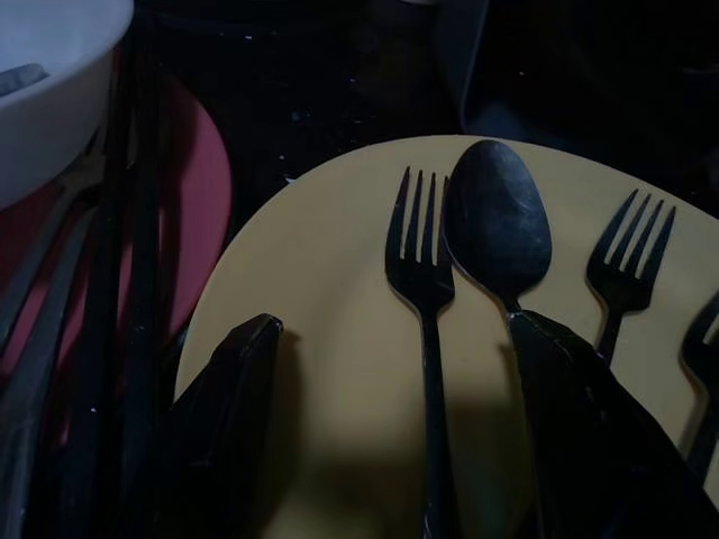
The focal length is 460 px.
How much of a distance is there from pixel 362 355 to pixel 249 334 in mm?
41

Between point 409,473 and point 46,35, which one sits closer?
point 409,473

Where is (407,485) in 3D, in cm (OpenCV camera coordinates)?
(1.0, 5.1, 10.6)

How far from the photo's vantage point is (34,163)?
122 millimetres

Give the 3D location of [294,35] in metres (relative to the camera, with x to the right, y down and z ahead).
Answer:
(-0.040, -0.135, 0.266)

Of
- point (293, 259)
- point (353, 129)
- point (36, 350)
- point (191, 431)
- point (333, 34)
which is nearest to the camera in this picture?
point (191, 431)

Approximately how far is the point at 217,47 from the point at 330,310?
0.182m

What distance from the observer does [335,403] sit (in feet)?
0.381

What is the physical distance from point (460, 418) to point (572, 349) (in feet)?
0.135

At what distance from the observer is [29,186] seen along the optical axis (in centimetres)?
12.9

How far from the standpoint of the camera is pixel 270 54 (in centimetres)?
24.7

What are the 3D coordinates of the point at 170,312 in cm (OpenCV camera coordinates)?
(-4.8, 1.1, 11.4)

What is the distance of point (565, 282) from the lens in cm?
15.2

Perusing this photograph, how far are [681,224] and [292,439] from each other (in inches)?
6.24

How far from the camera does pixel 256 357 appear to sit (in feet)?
0.297

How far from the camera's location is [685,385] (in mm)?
134

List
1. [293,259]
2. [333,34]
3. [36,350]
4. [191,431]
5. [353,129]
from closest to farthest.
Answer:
[191,431], [36,350], [293,259], [353,129], [333,34]

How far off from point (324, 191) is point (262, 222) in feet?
0.083

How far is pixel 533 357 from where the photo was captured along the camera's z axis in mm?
98

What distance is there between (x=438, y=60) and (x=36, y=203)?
0.200 m

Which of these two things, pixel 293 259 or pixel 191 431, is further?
pixel 293 259

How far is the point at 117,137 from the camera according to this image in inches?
5.64
